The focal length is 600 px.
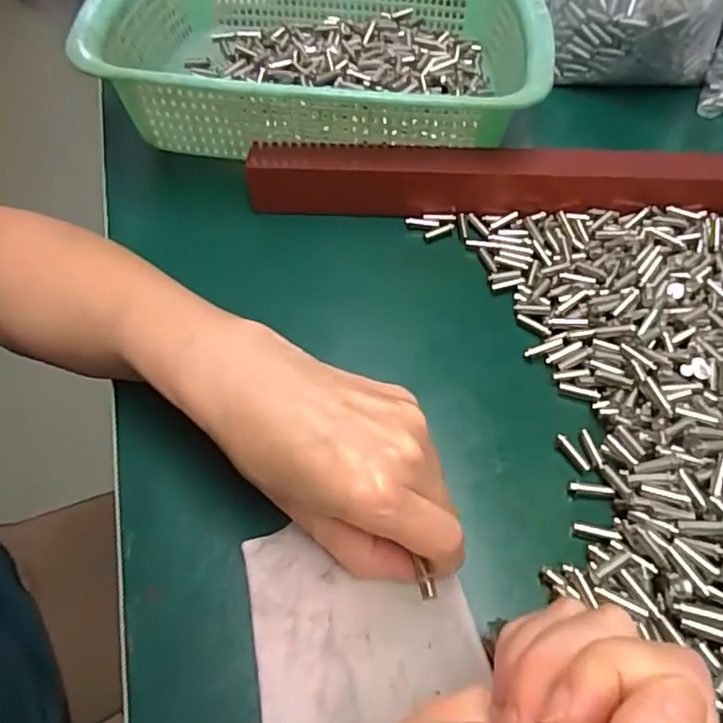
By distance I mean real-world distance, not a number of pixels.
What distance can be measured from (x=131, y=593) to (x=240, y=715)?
0.067 m

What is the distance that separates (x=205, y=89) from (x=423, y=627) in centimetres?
29.5

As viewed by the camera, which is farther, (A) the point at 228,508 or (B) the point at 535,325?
(B) the point at 535,325

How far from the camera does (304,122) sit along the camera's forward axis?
0.361 meters

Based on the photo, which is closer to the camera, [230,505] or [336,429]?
[336,429]

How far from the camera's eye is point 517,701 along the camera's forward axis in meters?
0.163

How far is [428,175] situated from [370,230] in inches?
2.09

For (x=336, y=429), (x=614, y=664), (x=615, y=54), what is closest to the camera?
(x=614, y=664)

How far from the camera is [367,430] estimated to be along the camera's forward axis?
0.230 metres

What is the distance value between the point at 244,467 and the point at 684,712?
16.4cm

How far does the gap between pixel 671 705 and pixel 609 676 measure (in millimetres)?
16

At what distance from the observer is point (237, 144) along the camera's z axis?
38.3 centimetres

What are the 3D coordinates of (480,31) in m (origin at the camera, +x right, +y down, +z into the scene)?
(0.100, -0.275, 0.471)

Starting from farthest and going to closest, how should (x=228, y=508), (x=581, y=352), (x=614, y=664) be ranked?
1. (x=581, y=352)
2. (x=228, y=508)
3. (x=614, y=664)

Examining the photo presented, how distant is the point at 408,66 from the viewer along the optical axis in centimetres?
41.8

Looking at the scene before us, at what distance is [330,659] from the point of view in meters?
0.250

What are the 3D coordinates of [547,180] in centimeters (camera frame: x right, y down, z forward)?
(11.6, -11.4, 35.9)

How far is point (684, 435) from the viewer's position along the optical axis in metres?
0.269

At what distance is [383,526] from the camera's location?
0.723 feet

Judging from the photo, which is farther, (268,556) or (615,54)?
(615,54)

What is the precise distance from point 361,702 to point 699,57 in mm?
495

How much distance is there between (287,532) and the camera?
27.6cm

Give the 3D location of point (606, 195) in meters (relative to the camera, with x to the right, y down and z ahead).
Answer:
(0.157, -0.107, 0.366)
